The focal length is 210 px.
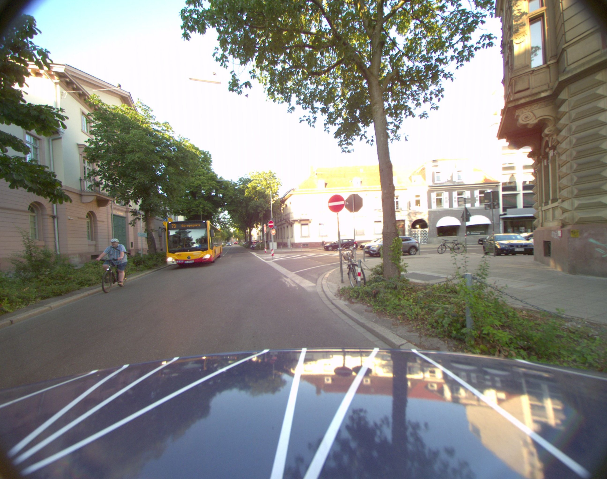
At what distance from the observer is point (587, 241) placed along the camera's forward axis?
518 cm

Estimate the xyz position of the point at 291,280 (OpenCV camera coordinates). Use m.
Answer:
(-0.53, 1.53, 8.50)

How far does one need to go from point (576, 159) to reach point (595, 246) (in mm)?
2178

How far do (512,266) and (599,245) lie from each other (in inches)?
142

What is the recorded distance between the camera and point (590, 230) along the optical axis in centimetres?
519

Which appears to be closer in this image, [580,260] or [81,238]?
[580,260]

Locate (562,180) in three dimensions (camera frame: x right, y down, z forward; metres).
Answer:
(7.03, -1.68, 5.81)

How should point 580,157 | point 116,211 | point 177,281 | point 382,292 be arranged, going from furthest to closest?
1. point 116,211
2. point 177,281
3. point 580,157
4. point 382,292

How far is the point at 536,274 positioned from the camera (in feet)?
21.0

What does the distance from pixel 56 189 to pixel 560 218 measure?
14.3 meters

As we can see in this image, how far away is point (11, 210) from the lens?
11606 mm

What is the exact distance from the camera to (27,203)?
12.5 m

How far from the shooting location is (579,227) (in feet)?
17.5

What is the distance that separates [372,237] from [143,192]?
27.1 m

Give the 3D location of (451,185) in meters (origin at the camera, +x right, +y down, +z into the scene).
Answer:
(20.54, -7.94, 29.85)

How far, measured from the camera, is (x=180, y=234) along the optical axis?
13.0 m

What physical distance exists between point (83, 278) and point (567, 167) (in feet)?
53.4

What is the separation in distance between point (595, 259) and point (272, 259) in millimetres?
15178

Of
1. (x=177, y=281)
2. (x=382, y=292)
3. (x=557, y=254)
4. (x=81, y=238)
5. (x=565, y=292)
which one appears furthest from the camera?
(x=81, y=238)

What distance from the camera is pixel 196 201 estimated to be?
30222 mm

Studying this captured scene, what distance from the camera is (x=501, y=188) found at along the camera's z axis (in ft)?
98.4

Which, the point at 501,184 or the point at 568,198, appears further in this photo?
the point at 501,184
